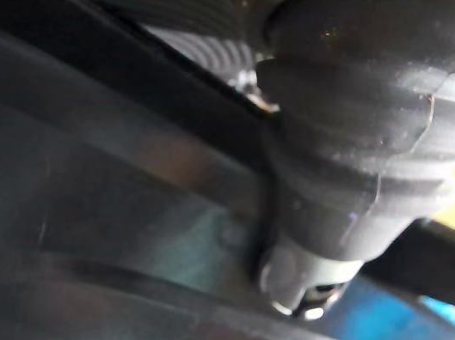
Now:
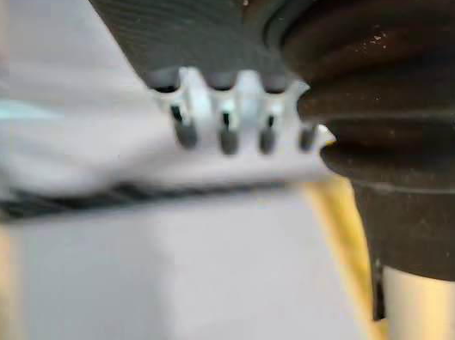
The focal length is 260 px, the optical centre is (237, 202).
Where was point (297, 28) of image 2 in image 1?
on the gripper
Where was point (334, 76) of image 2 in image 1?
on the gripper
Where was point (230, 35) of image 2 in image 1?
moved
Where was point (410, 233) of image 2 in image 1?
on the gripper
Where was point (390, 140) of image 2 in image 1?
on the gripper
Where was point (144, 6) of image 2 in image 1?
moved
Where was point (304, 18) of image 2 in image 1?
on the gripper
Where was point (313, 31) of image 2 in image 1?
on the gripper
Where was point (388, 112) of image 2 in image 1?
on the gripper
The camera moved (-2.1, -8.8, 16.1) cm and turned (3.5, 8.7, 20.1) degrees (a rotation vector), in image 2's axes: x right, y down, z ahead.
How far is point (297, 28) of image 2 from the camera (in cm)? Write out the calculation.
Match in image 1: it moves with the camera, so can't triangulate
Depth ≈ 6.4 cm
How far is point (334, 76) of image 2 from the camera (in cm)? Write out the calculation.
Match in image 1: it moves with the camera, so can't triangulate
Depth ≈ 6.5 cm
